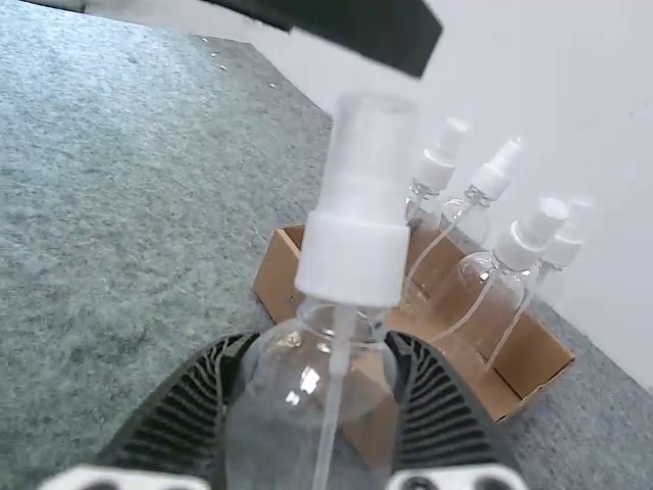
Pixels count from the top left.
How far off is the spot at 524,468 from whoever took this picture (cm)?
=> Roughly 28.9 cm.
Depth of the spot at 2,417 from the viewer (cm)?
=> Roughly 19.0 cm.
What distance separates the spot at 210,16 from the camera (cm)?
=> Roughly 80.2 cm.
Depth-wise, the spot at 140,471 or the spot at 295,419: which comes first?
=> The spot at 140,471.
